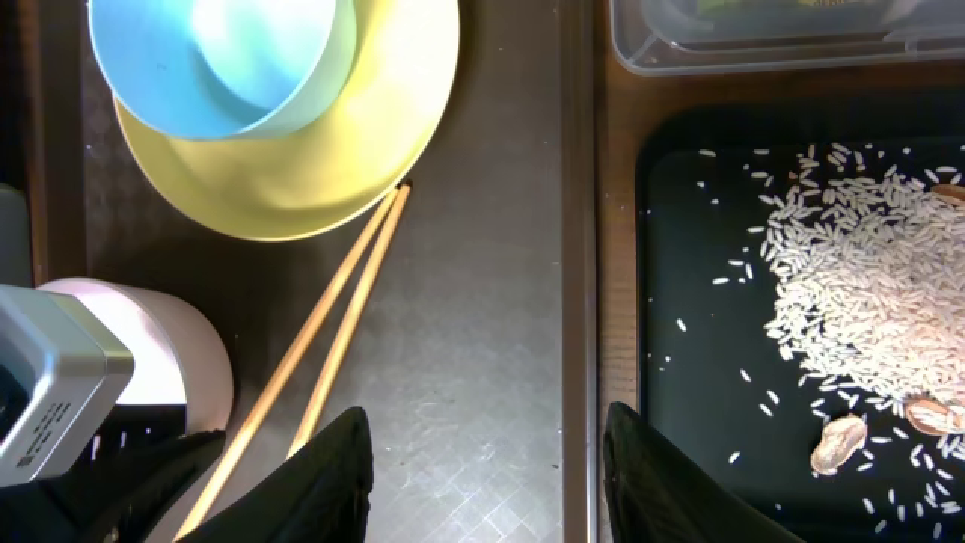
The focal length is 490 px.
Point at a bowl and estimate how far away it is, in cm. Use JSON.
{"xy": [226, 68], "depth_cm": 25.7}
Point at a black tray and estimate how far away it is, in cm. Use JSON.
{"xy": [698, 400], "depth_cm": 21.9}
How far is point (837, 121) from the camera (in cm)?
20.3
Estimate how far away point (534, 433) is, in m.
0.234
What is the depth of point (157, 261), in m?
0.273
